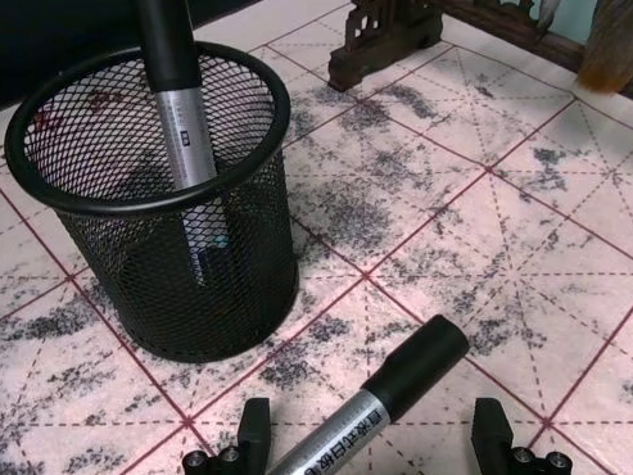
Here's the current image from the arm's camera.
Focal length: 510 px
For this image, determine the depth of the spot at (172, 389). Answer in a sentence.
The depth of the spot at (172, 389) is 20.6 centimeters.
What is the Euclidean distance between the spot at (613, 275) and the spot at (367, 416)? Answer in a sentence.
The direct distance between the spot at (613, 275) and the spot at (367, 416) works out to 14.0 centimeters.
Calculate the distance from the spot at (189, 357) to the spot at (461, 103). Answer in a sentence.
The spot at (189, 357) and the spot at (461, 103) sit about 22.7 centimeters from each other.
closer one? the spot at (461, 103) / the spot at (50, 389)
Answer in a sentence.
Between the spot at (461, 103) and the spot at (50, 389), the one that comes first in depth is the spot at (50, 389).
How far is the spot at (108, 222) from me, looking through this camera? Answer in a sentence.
From where the picture was taken, the spot at (108, 222) is about 15.2 centimeters away.
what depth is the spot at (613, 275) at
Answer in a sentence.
The range from the camera to the spot at (613, 275) is 22.9 centimeters.
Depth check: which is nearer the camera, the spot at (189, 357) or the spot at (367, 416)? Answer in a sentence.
Between the spot at (189, 357) and the spot at (367, 416), the one more in the foreground is the spot at (367, 416).
